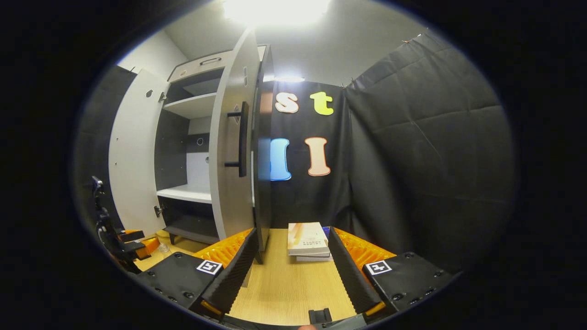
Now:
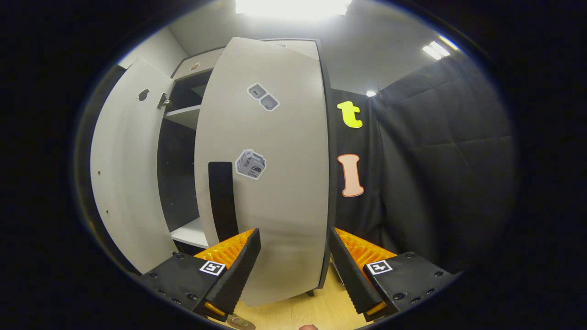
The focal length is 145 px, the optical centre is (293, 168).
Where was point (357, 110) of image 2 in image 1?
[329, 99]
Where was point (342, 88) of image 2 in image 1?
[318, 81]
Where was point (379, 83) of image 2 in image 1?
[352, 74]
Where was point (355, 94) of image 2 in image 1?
[330, 85]
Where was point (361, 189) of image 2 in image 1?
[328, 170]
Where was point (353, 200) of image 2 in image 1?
[321, 180]
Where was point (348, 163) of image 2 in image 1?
[314, 145]
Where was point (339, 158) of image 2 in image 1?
[306, 140]
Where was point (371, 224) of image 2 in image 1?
[340, 205]
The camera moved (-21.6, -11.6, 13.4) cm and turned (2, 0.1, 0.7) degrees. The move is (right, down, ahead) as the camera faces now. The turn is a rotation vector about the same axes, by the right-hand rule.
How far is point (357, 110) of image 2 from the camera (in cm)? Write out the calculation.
Match in image 1: (329, 99)
Lens distortion: too large to triangulate
Depth by eye ~ 104.7 cm
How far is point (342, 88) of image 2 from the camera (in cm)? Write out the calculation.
Match in image 1: (318, 81)
Lens distortion: too large to triangulate
Depth by eye ~ 109.3 cm
